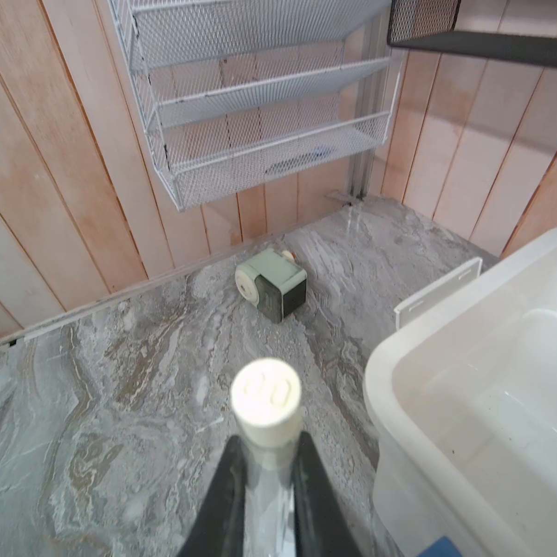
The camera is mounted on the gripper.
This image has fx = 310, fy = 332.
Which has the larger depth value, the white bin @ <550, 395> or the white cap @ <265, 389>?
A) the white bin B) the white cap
A)

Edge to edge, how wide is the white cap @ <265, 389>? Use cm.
1.4 cm

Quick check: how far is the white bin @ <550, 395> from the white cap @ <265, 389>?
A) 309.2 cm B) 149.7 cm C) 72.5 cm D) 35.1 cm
D)

